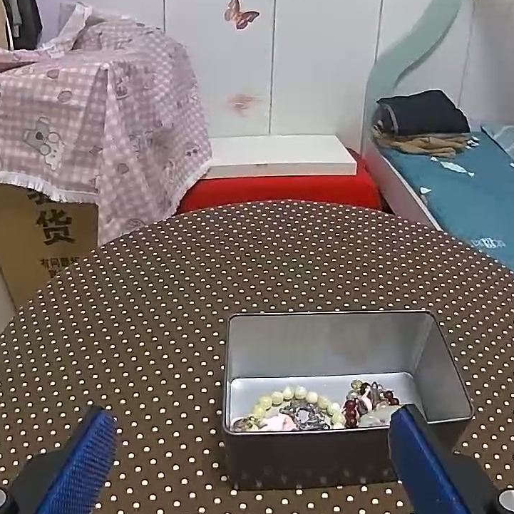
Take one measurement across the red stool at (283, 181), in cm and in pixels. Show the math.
Actual size ≈ 61.9 cm
Opposite edges: (196, 183), (373, 180)
Apparent size = √((373 − 196)² + (183 − 180)²) = 177 px
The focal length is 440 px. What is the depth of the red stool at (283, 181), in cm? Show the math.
Distance from the camera = focal length × actual size / apparent size = 440 × 61.9 / 177 = 153.9 cm
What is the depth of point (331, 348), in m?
0.316
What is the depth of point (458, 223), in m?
1.104
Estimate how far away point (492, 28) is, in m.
1.377
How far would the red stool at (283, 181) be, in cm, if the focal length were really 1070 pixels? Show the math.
Distance from the camera = focal length × actual size / apparent size = 1070 × 61.9 / 177 = 374.2 cm
